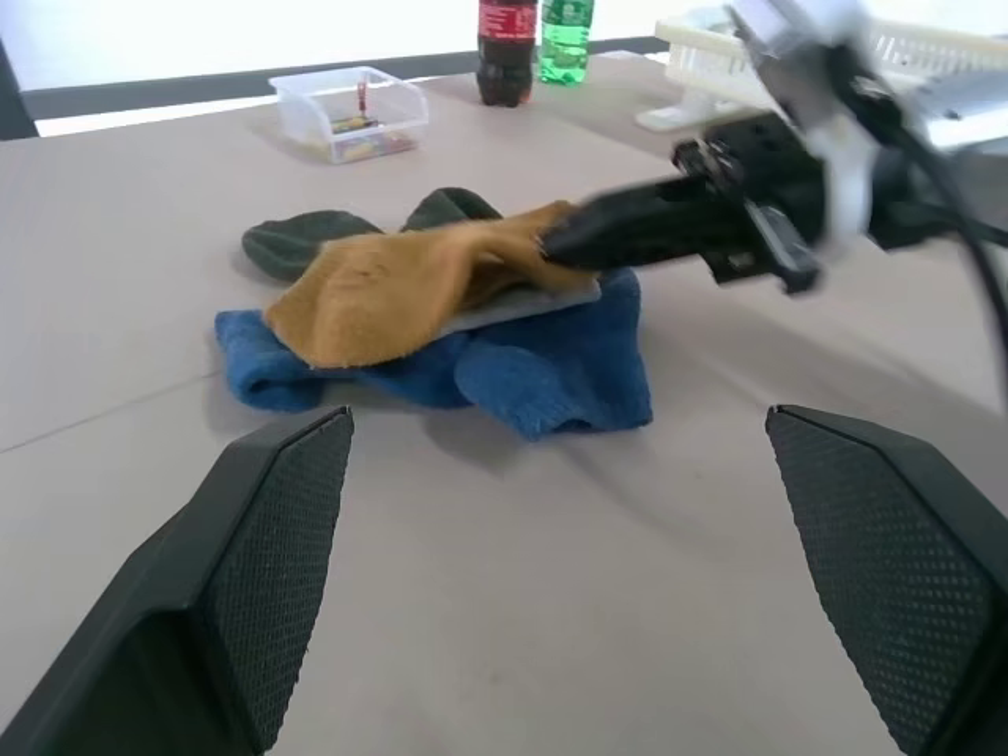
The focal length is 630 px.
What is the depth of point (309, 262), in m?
0.364
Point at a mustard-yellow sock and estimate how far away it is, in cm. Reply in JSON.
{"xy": [415, 285], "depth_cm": 27.7}
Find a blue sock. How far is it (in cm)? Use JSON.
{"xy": [544, 374], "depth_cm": 26.7}
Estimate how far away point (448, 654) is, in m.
0.190
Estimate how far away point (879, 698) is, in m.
0.075
